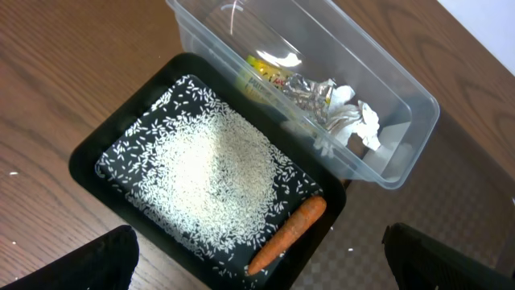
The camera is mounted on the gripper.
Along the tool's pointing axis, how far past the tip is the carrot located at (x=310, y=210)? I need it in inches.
7.2in
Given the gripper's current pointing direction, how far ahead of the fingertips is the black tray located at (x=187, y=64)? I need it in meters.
0.262m
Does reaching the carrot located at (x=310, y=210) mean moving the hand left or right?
right
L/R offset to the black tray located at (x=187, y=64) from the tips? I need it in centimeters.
8.9cm to the left
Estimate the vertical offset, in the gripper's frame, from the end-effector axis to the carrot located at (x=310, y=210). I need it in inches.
5.6in down
